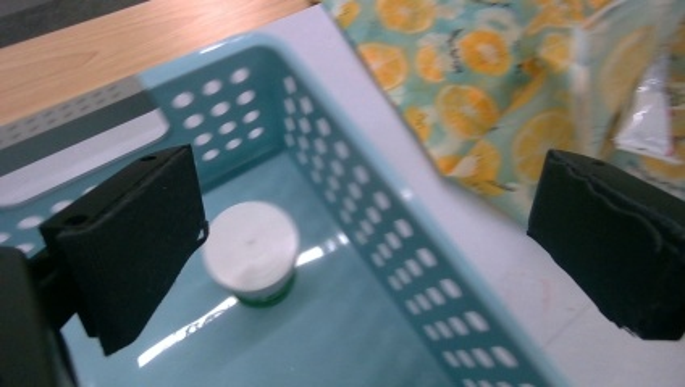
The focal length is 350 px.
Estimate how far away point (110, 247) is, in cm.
6.1
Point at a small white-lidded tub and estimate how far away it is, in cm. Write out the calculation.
Pixel: (249, 250)
Edge pixels: (231, 290), (274, 205)
Apparent size = √((274 − 231)² + (290 − 205)²) = 95 px
Physical size ≈ 4.0 cm
Depth = focal length × physical size ÷ apparent size = 350 × 4.0 ÷ 95 = 14.7 cm
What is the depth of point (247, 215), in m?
0.155
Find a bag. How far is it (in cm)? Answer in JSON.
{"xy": [485, 73], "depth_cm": 27.7}
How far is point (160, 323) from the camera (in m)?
0.184
